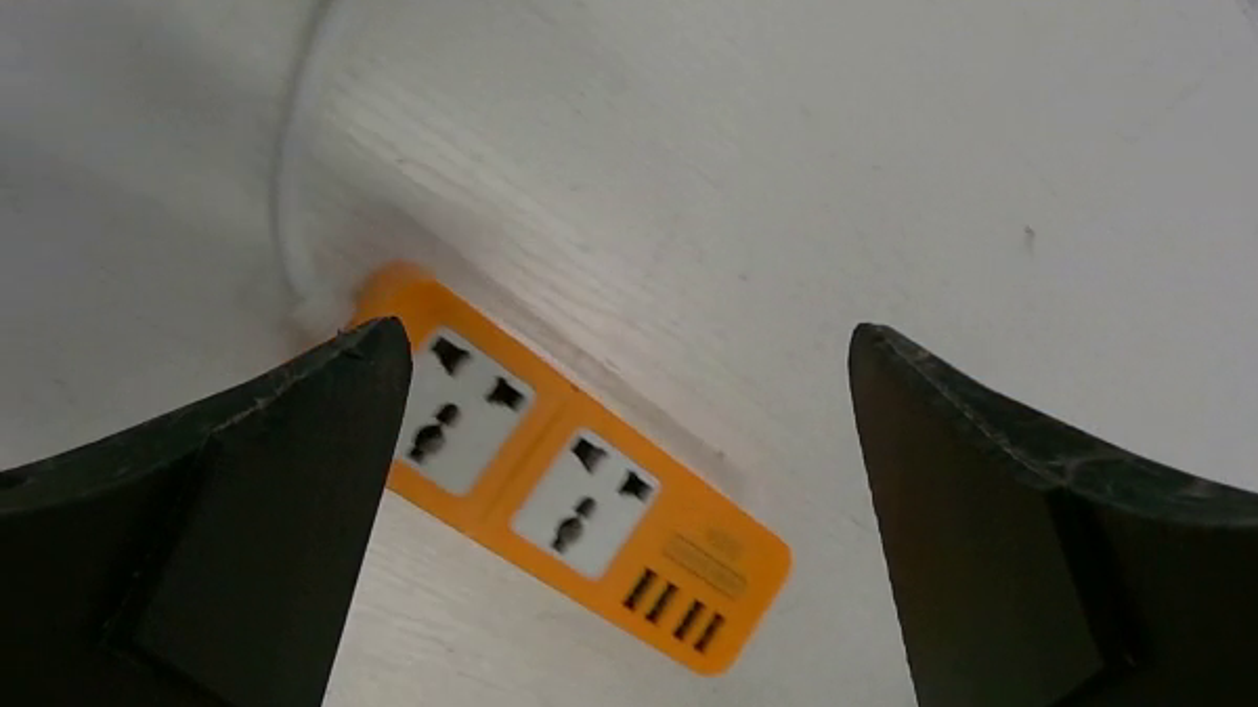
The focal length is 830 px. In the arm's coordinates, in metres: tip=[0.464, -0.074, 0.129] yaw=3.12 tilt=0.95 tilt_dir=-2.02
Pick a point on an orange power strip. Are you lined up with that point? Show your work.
Orange power strip: pixel (567, 496)
Going straight down, the gripper lands at: (461, 291)
Error right in the image ≈ 0.020 m
Error up in the image ≈ -0.055 m
Image right, in the arm's axes = (cos(yaw), sin(yaw)) = (cos(3.12), sin(3.12)) = (-1.000, 0.022)
Image up, in the arm's axes = (-sin(yaw), cos(yaw)) = (-0.022, -1.000)
Move = error right · image right + error up · image up = 0.020 · (-1.000, 0.022) + (-0.055) · (-0.022, -1.000) = (-0.019, 0.055) m
Goal = tip + move = (0.464, -0.074) + (-0.019, 0.055) = (0.445, -0.019) m
Distance to move = √((-0.019)² + 0.055²) = 0.058 m
Lined up (within 0.02 m)? 0.058 ≥ 0.02, so no
